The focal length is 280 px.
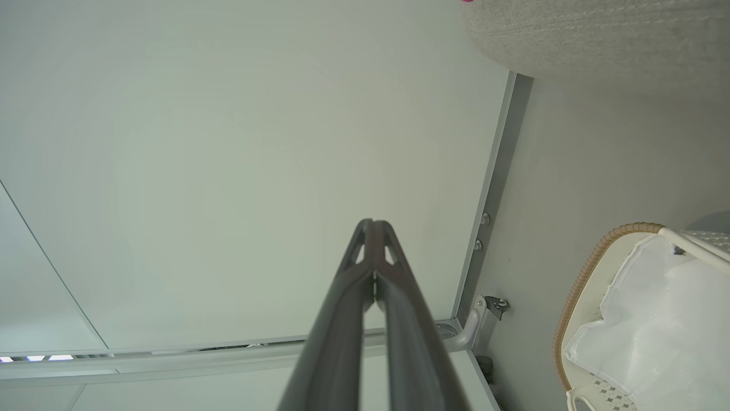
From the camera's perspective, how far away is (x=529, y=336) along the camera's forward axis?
700 mm

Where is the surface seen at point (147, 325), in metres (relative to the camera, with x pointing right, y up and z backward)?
(-0.653, -0.294, -0.828)

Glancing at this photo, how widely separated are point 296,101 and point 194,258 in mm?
493

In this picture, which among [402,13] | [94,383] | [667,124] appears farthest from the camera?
[94,383]

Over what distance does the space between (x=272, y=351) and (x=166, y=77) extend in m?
0.81

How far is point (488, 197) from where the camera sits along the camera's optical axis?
85.2 centimetres

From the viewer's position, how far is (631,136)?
43.6cm

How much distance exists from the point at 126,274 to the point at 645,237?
1069 millimetres

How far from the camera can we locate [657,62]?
158mm

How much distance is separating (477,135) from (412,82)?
0.722 ft

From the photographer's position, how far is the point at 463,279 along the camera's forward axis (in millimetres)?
969

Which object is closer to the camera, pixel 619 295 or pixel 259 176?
pixel 619 295

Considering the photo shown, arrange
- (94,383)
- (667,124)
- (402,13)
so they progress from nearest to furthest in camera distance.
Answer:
(667,124), (402,13), (94,383)

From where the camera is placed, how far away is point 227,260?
0.78 metres

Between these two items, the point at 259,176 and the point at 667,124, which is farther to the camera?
the point at 259,176

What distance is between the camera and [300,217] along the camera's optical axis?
756 mm

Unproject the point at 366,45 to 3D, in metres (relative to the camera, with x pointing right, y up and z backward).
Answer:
(0.003, 0.387, -0.595)

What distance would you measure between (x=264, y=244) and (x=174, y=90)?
0.40 metres

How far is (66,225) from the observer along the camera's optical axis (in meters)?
0.64

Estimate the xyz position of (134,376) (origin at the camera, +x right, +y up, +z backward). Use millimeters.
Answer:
(-709, -461, -839)

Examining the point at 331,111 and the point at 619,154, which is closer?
the point at 619,154

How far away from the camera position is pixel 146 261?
72.7cm

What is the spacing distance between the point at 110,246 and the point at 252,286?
0.36 m
